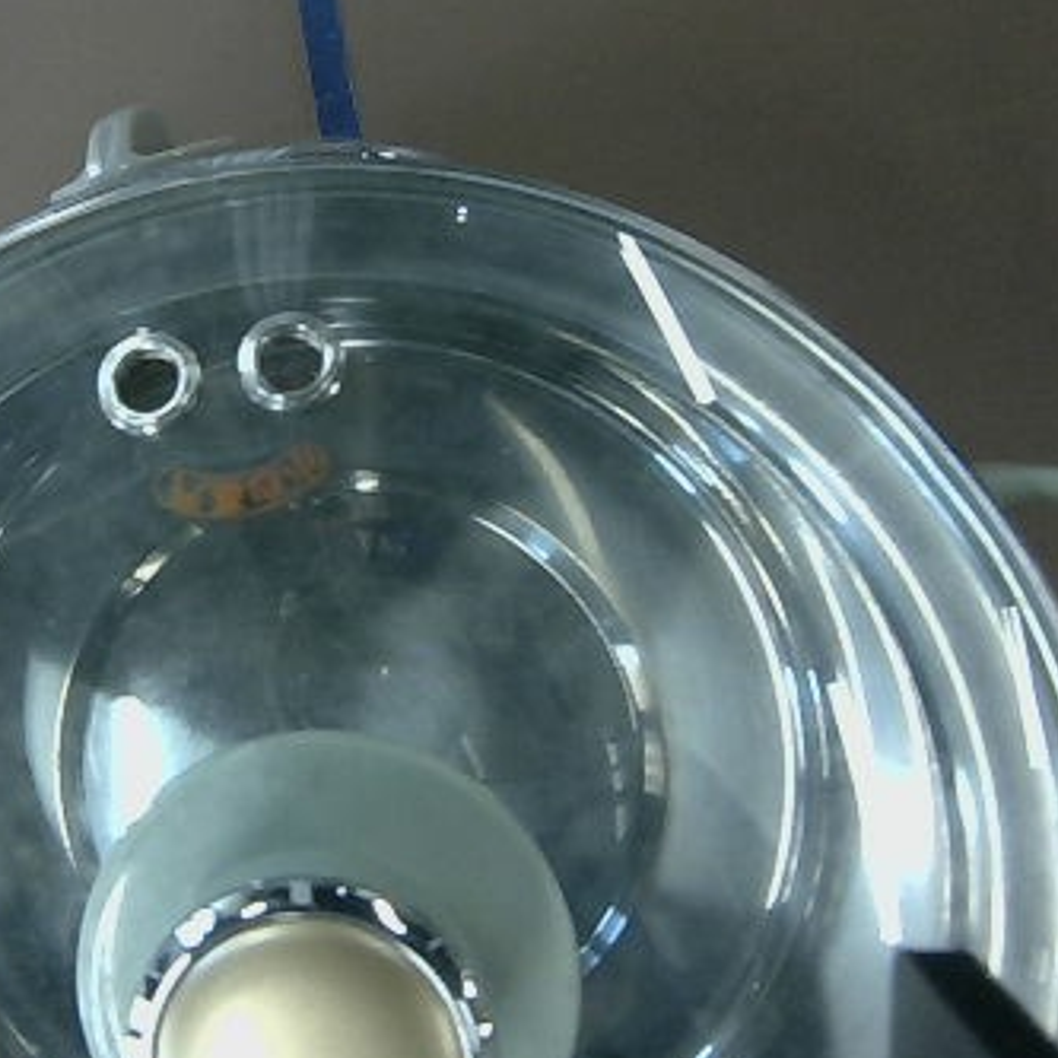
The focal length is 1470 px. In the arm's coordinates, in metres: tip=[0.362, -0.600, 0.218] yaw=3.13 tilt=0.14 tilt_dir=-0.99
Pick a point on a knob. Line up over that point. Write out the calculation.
Knob: pixel (316, 1053)
Where the gripper would land: (434, 945)
Offset right in the image ~ -0.014 m
Offset up in the image ~ -0.012 m
Image right, in the arm's axes = (cos(yaw), sin(yaw)) = (cos(3.13), sin(3.13)) = (-1.000, 0.012)
Image up, in the arm's axes = (-sin(yaw), cos(yaw)) = (-0.012, -1.000)
Move = offset right * image right + offset up * image up = -0.014 * (-1.000, 0.012) + (-0.012) * (-0.012, -1.000) = (0.014, 0.012) m
New position = tip + move = (0.362, -0.600) + (0.014, 0.012) = (0.376, -0.588) m
Distance to move = sqrt(0.014**2 + 0.012**2) = 0.018 m
Lined up to begin with (within 0.02 m)? 0.018 < 0.02, so yes
